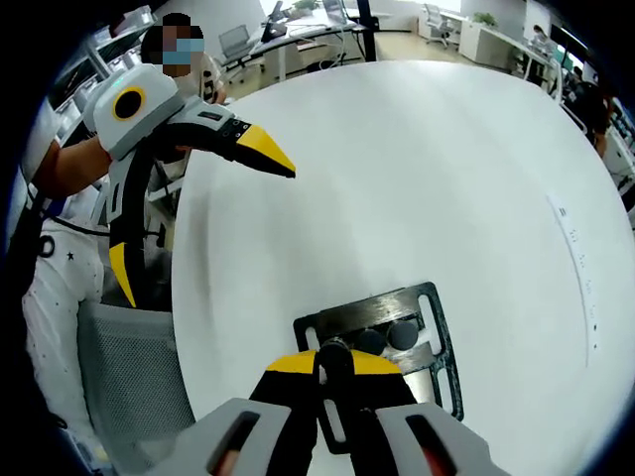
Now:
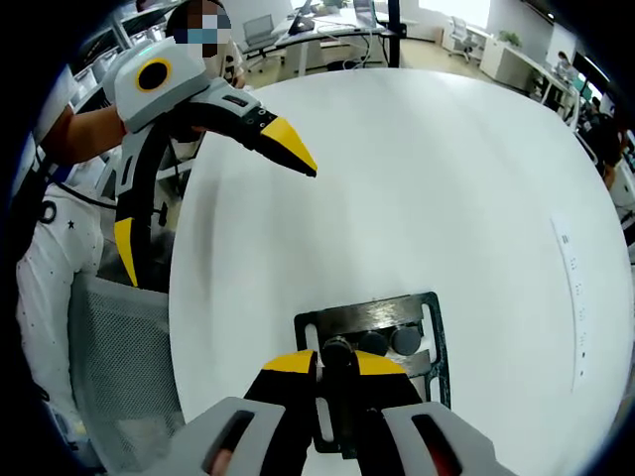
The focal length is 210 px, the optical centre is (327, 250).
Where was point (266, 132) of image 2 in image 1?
[242, 141]
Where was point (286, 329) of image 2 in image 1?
[286, 333]
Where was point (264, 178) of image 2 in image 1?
[252, 187]
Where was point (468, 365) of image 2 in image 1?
[475, 352]
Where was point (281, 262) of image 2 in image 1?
[276, 268]
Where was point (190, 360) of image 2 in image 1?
[198, 374]
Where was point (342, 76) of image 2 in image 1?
[320, 77]
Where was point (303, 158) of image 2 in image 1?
[280, 161]
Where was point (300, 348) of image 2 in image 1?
[301, 349]
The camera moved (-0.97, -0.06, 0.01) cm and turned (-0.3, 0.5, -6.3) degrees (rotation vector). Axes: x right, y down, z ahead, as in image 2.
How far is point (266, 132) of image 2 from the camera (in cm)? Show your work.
In image 1: (242, 141)
Lens distortion: too large to triangulate
Depth ≈ 12.0 cm
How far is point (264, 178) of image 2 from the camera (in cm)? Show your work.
In image 1: (252, 187)
Lens distortion: too large to triangulate
Depth ≈ 26.4 cm
